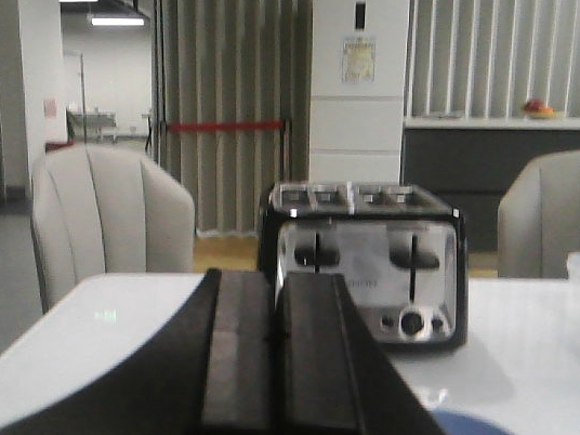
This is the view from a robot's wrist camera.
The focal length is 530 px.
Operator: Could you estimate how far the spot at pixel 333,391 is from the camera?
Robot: 7.9 cm.
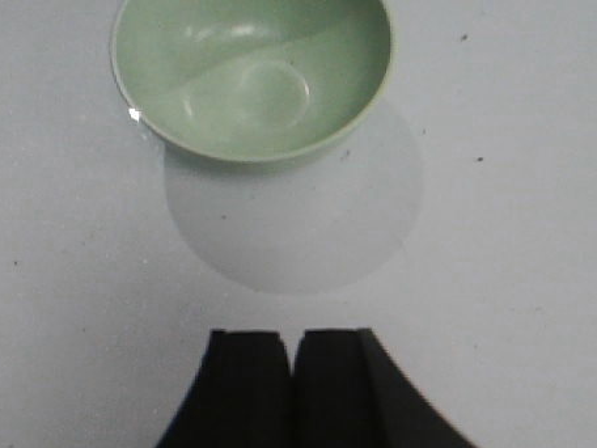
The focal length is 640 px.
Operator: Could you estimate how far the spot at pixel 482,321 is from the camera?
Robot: 31.6 cm.
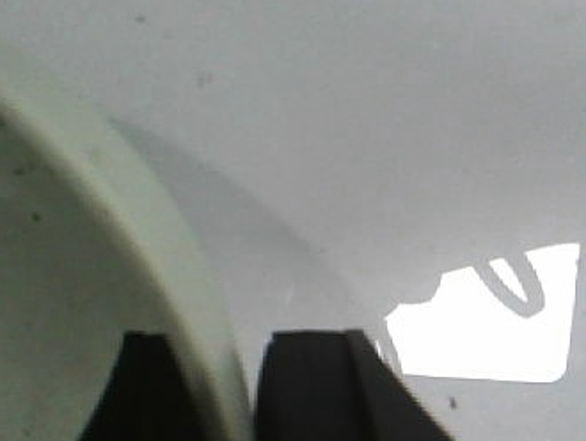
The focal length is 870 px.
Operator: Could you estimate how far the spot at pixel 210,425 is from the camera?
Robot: 9.4 cm.
